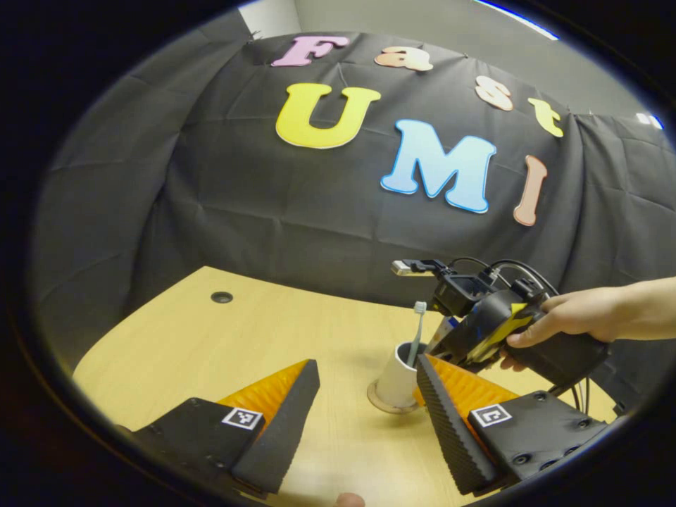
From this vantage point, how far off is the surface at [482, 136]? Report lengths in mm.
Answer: 670 mm
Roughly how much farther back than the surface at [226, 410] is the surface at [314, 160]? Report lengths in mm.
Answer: 649 mm
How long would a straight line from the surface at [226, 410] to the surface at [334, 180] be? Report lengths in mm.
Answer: 751 mm
